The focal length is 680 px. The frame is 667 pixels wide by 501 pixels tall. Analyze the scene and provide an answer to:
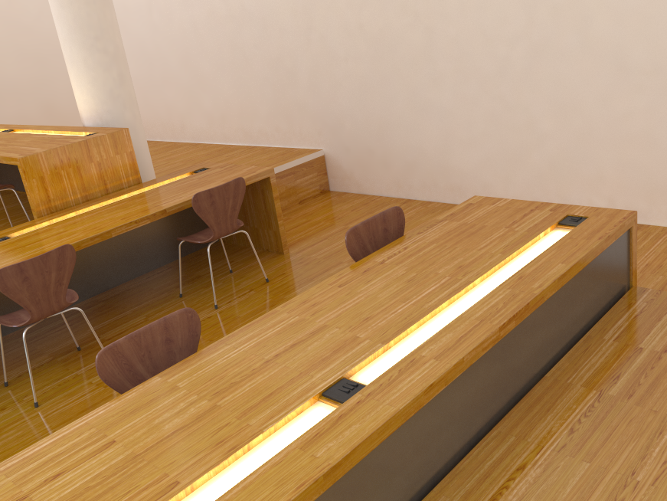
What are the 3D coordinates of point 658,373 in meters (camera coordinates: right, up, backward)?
(1.07, -0.40, -2.24)

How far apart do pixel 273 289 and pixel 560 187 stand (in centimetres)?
201

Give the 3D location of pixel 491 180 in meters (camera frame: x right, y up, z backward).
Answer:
(1.13, 0.50, -4.85)

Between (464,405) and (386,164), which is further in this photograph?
(386,164)

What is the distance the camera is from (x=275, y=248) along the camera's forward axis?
15.4 ft

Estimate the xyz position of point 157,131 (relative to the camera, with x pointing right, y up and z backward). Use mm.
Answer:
(-1971, 1333, -7569)

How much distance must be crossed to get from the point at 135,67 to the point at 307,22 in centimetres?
274

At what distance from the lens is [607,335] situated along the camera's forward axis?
2.50 metres

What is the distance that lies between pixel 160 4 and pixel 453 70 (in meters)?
3.45

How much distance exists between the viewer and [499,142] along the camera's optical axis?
15.4 ft

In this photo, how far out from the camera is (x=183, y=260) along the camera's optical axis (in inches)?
191

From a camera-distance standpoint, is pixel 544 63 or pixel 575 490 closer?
pixel 575 490

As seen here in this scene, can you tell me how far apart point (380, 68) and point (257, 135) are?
1.68m

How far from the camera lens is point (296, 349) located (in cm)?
210

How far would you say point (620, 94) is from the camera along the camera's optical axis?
4032 mm

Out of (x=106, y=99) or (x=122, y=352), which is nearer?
(x=122, y=352)

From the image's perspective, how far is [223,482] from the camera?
5.22 feet

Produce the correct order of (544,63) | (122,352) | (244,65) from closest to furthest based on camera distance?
(122,352), (544,63), (244,65)

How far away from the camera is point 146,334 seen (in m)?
2.21

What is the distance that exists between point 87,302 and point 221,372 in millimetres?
2640

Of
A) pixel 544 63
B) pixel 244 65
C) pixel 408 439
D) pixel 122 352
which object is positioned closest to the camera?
pixel 408 439

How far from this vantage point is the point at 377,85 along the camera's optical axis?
524cm

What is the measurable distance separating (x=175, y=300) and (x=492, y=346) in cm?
259
